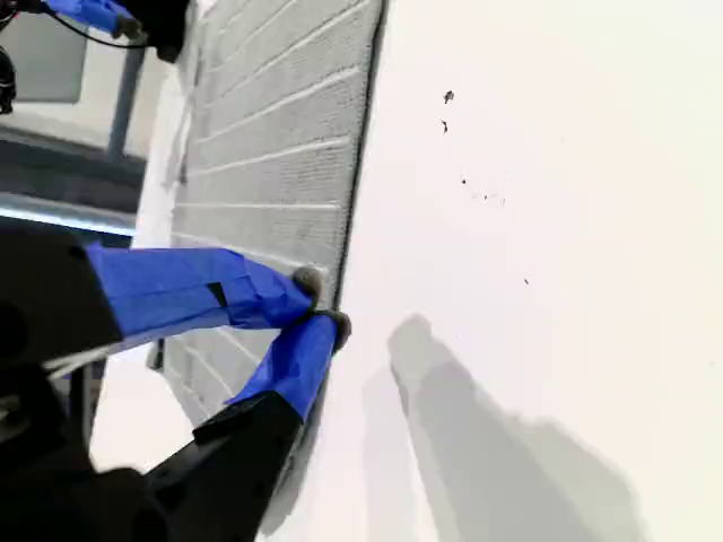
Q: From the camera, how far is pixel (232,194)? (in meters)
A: 0.314 m
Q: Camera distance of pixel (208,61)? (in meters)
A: 0.409 m
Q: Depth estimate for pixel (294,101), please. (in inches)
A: 9.6 in
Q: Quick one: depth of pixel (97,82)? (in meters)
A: 1.350 m
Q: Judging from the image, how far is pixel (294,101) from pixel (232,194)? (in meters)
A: 0.091 m
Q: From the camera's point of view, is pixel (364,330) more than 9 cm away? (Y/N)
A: Y
